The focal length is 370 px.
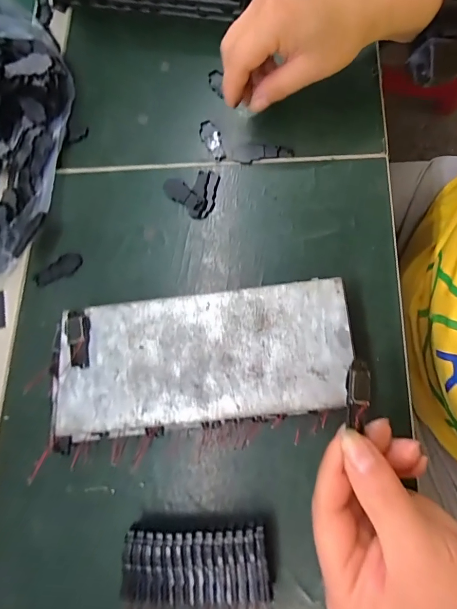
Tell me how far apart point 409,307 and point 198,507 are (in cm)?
25.6

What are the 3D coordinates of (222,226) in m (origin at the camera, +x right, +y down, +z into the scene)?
(-0.004, -0.065, 0.296)

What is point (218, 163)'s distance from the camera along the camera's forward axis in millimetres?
300

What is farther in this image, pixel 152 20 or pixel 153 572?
pixel 152 20

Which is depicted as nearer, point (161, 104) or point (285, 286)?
point (285, 286)

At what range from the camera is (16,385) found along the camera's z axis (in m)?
0.324

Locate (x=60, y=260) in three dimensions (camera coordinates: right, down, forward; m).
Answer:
(-0.133, -0.042, 0.329)

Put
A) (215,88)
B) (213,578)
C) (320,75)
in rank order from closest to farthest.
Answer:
(320,75), (213,578), (215,88)

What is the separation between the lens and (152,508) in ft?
0.965

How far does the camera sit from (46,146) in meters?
0.330

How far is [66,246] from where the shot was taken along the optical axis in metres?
0.330

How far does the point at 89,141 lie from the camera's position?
329 millimetres

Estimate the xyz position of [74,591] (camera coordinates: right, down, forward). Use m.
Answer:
(-0.091, 0.170, 0.305)

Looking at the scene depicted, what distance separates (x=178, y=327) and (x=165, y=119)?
18.2cm

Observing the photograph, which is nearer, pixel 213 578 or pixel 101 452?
pixel 213 578

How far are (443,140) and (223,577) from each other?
3.649 ft

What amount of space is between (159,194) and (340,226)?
0.152 metres

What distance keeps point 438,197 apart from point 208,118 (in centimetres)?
30.7

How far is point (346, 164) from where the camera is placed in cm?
27.2

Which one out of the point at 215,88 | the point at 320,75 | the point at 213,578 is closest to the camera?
the point at 320,75

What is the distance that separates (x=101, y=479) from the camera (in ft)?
1.021

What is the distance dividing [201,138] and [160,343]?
16.9cm

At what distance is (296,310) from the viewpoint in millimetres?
254
